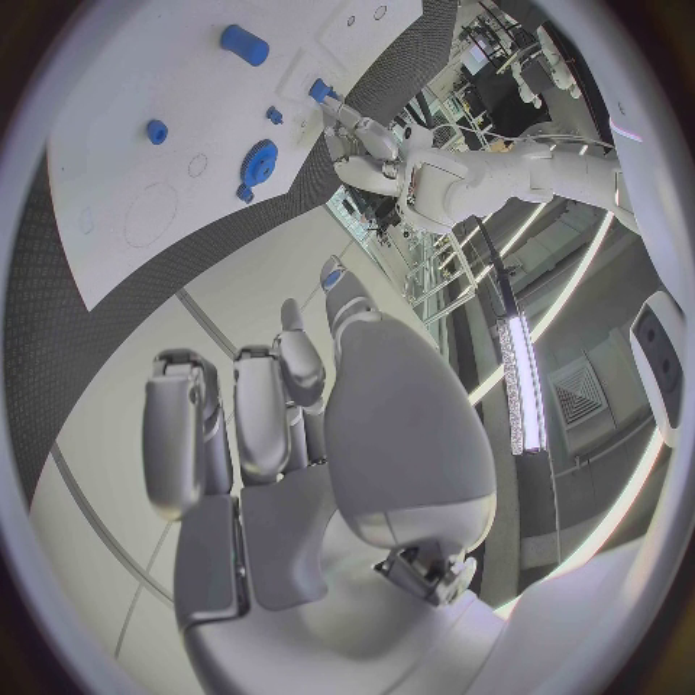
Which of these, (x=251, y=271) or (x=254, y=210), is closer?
(x=254, y=210)

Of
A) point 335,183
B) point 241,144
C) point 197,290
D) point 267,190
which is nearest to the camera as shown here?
point 241,144

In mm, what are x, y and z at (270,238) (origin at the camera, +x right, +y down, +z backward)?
(-409, -503, -1023)

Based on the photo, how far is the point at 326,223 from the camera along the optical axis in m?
1.12

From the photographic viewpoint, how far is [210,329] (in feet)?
3.15

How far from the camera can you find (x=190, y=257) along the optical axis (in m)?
0.24

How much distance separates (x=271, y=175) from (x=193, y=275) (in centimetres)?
19.8

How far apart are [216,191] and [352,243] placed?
1.03 m

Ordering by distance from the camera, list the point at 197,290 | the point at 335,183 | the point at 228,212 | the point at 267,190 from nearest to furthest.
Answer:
the point at 228,212, the point at 267,190, the point at 335,183, the point at 197,290

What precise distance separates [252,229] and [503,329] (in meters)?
0.77

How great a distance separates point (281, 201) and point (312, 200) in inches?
8.56

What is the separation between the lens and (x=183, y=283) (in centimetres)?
26.6

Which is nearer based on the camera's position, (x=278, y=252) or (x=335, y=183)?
(x=335, y=183)

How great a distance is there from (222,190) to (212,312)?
0.95m

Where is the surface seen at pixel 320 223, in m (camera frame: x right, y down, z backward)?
(-0.123, -0.604, -1.104)

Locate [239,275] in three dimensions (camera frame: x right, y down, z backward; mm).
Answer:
(-576, -323, -999)

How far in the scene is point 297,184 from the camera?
0.40 meters

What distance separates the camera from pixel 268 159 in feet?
0.69

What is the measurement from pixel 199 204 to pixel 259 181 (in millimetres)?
91

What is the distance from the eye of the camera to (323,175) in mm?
482

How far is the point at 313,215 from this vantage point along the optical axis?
1080 mm

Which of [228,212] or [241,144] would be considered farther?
[228,212]

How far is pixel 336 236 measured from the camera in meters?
1.15
